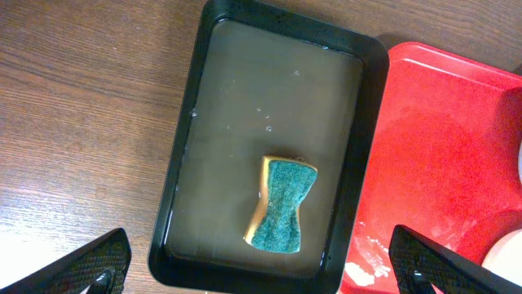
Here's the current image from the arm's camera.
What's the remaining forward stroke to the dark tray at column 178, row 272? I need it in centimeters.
Approx. 10.5 cm.
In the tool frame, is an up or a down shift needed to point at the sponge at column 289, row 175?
You'd move down.
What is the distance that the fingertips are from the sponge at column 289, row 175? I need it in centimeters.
The fingertips are 16.5 cm from the sponge.
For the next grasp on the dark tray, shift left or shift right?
left
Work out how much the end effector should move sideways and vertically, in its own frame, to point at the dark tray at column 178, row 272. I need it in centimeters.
Shift 8.0 cm left and 14.8 cm down.
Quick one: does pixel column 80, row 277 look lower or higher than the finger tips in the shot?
In the shot, pixel column 80, row 277 appears lower than the finger tips.
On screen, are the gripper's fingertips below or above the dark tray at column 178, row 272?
In the camera image, the gripper's fingertips are above the dark tray at column 178, row 272.
